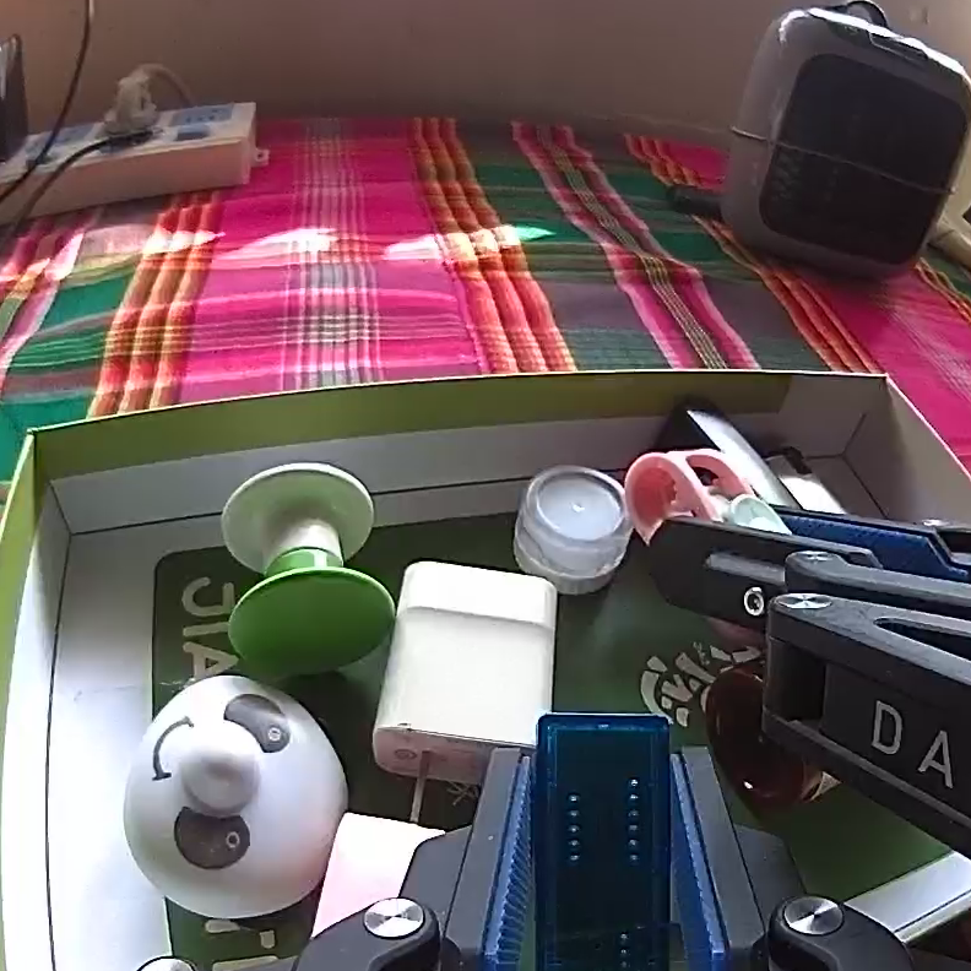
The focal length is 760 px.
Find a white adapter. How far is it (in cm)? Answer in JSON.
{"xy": [468, 677], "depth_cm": 13.8}
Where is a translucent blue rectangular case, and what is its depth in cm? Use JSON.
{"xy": [603, 849], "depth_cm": 11.1}
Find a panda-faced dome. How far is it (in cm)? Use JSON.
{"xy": [229, 799], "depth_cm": 11.0}
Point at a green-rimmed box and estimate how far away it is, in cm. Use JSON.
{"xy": [27, 628], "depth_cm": 12.4}
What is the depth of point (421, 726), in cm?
12.9
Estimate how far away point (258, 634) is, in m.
0.133
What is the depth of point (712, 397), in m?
0.201
